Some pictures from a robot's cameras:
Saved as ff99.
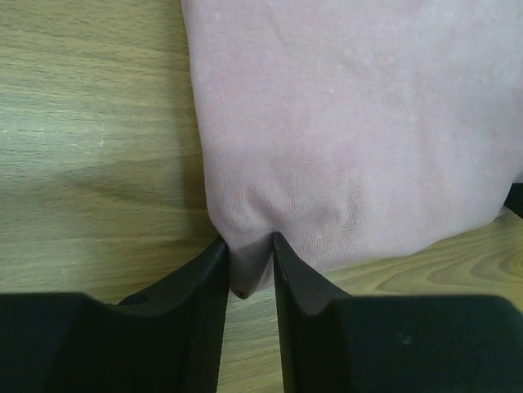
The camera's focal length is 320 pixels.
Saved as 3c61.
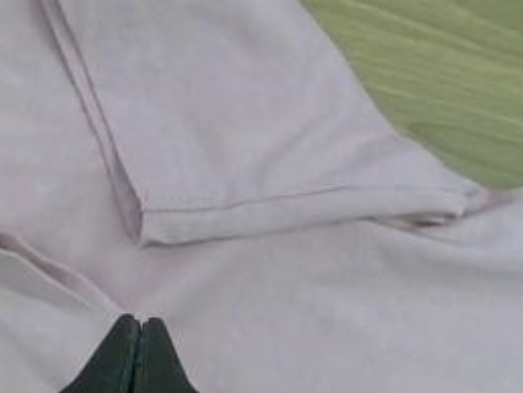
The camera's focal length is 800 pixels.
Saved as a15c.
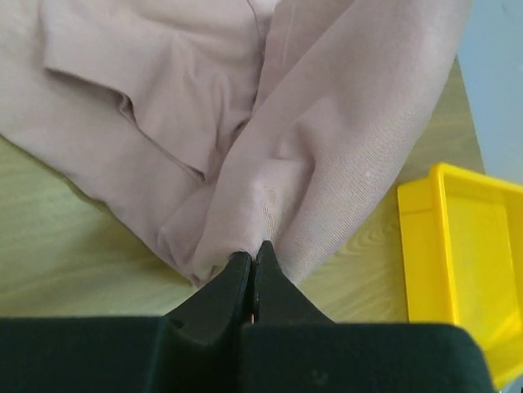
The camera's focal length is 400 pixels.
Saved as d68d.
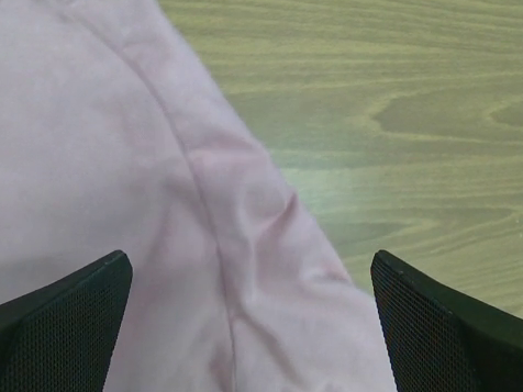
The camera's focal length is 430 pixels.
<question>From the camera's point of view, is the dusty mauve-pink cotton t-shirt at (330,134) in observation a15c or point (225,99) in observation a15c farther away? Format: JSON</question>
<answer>{"estimate": "point (225,99) in observation a15c"}</answer>
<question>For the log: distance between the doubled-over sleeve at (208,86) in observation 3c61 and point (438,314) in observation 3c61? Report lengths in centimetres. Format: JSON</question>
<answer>{"estimate_cm": 12.1}</answer>
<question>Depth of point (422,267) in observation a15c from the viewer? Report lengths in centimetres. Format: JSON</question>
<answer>{"estimate_cm": 42.6}</answer>
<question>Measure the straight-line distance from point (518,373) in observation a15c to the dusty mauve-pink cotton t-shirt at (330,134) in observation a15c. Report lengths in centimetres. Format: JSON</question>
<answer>{"estimate_cm": 49.4}</answer>
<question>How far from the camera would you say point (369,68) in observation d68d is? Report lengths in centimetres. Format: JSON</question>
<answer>{"estimate_cm": 27.3}</answer>
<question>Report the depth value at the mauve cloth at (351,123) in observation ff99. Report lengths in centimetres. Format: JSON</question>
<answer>{"estimate_cm": 17.0}</answer>
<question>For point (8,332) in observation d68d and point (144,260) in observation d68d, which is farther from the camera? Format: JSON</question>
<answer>{"estimate": "point (144,260) in observation d68d"}</answer>
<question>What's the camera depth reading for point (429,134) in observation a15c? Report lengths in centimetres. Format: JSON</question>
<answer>{"estimate_cm": 54.4}</answer>
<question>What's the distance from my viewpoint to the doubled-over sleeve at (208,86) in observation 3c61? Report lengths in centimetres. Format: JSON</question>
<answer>{"estimate_cm": 29.5}</answer>
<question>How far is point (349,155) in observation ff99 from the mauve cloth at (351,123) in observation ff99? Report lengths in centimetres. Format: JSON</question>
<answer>{"estimate_cm": 1.7}</answer>
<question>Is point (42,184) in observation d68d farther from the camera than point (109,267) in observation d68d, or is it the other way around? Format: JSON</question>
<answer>{"estimate": "point (42,184) in observation d68d"}</answer>
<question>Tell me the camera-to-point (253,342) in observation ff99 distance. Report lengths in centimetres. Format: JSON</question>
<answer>{"estimate_cm": 16.3}</answer>
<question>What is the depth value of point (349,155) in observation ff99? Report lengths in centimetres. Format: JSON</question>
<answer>{"estimate_cm": 17.0}</answer>
